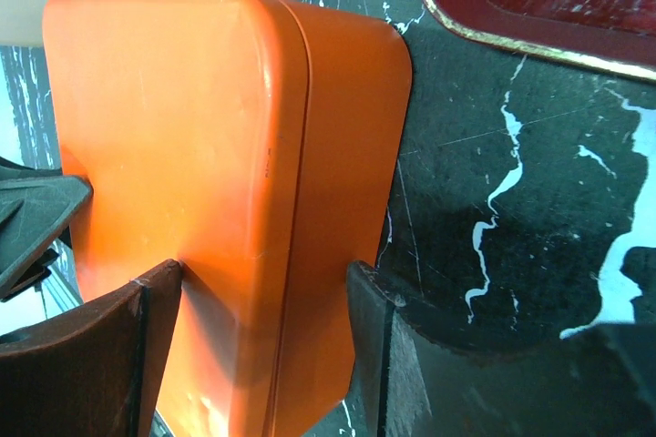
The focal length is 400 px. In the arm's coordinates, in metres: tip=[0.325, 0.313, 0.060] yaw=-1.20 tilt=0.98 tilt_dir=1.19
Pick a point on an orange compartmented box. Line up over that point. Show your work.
Orange compartmented box: pixel (232, 99)
Where the gripper would land: (262, 269)
Error right in the picture ≈ 0.014 m, after correcting for the viewing angle (in raw pixels, the point is left of the landing spot)
Error up in the picture ≈ 0.061 m
Picture right, in the arm's axes = (cos(yaw), sin(yaw)) = (cos(-1.20), sin(-1.20)) = (0.362, -0.932)
Picture up, in the arm's axes = (-sin(yaw), cos(yaw)) = (0.932, 0.362)
Move = error right × picture right + error up × picture up = 0.014 × (0.362, -0.932) + 0.061 × (0.932, 0.362) = (0.062, 0.009) m
Target = tip + move = (0.325, 0.313) + (0.062, 0.009) = (0.387, 0.322) m
Length of the move = √(0.062² + 0.009²) = 0.063 m
Lined up to begin with (within 0.02 m)? 0.063 ≥ 0.02, so no
